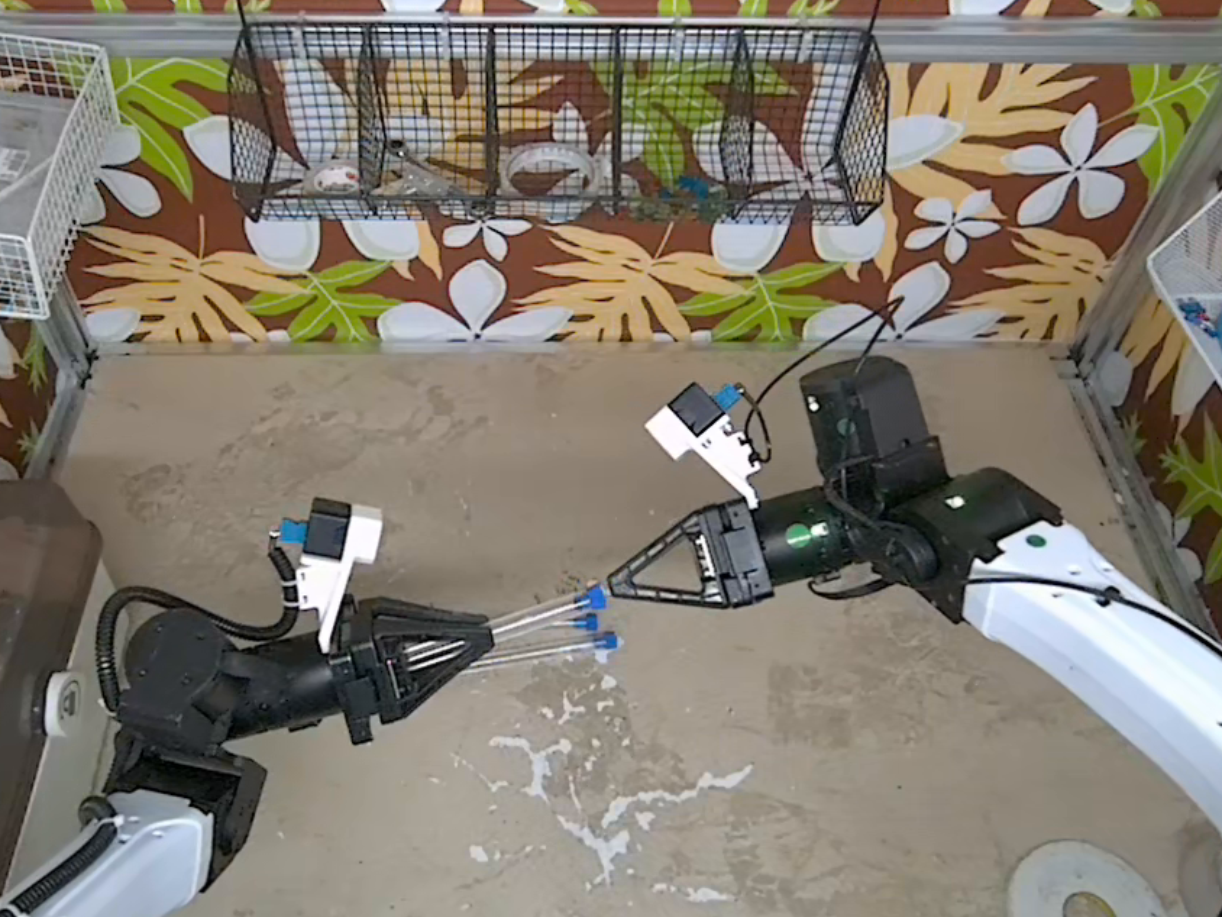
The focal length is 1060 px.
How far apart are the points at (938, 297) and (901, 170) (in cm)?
19.5
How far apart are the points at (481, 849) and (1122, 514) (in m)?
0.754
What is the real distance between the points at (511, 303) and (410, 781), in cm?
56.4
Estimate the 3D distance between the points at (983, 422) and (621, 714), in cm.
56.1
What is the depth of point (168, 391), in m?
1.209
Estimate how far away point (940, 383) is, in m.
1.218
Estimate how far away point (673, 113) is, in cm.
100.5
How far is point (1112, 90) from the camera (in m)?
1.011
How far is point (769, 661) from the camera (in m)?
0.980
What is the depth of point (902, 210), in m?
1.123
